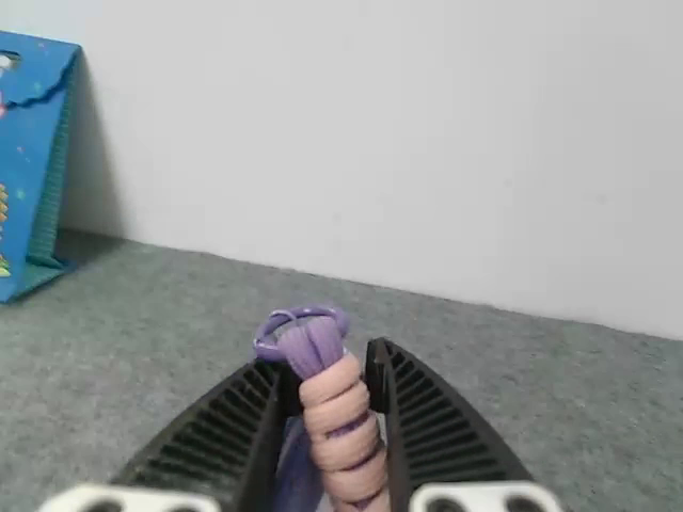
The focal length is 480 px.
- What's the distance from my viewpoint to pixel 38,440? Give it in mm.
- Approx. 332 millimeters
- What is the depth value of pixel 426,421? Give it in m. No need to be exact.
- Approx. 0.09 meters
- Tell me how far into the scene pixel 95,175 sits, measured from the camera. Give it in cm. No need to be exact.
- Approx. 54 centimeters
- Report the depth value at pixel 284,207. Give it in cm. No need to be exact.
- Approx. 51 centimeters
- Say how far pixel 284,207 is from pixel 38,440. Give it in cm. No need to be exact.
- Approx. 29 centimeters
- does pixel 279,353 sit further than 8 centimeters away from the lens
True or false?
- True
